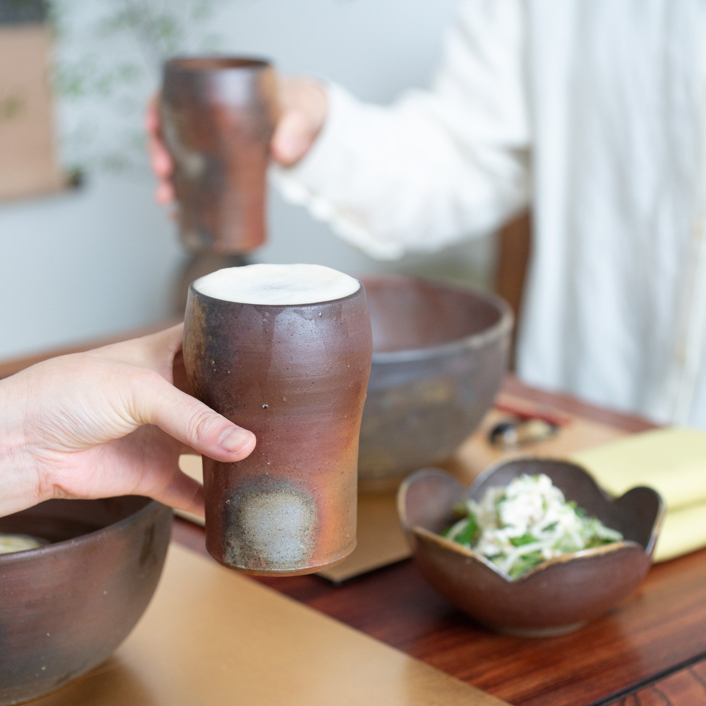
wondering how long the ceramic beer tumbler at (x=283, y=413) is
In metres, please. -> 0.136 metres
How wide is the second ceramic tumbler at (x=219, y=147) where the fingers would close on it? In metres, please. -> 0.073 metres
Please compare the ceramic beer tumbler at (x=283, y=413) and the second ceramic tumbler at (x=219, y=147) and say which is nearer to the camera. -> the ceramic beer tumbler
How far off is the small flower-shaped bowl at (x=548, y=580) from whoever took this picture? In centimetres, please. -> 73.8 centimetres
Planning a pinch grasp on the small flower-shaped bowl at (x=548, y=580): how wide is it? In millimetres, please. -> 131 millimetres
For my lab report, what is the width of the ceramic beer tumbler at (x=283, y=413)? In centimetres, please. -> 7.2 centimetres
